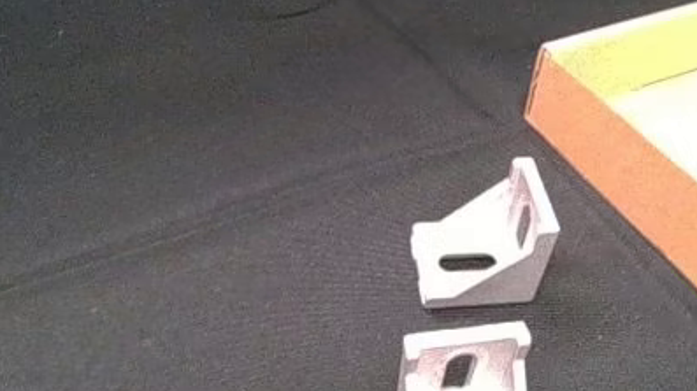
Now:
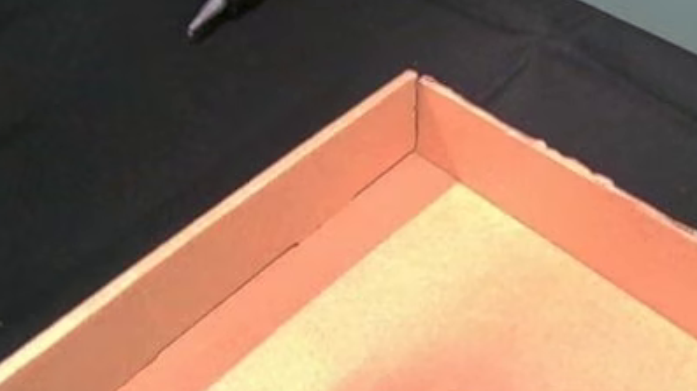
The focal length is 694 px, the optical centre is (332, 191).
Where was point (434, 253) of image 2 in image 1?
out of view
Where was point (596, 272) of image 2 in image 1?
out of view
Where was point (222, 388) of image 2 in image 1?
[689, 114]
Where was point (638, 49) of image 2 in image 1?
out of view
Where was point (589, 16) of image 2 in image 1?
out of view
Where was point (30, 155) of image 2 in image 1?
out of view
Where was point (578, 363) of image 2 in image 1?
out of view
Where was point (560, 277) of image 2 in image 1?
out of view
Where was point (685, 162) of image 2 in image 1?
out of view
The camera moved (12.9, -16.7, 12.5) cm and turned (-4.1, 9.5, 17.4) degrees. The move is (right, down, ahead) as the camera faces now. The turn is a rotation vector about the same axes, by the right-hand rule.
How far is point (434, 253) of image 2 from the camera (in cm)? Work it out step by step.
In image 1: out of view, so can't triangulate
Depth ≈ 25.4 cm
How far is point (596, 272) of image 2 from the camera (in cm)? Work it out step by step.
In image 1: out of view, so can't triangulate
Depth ≈ 24.4 cm
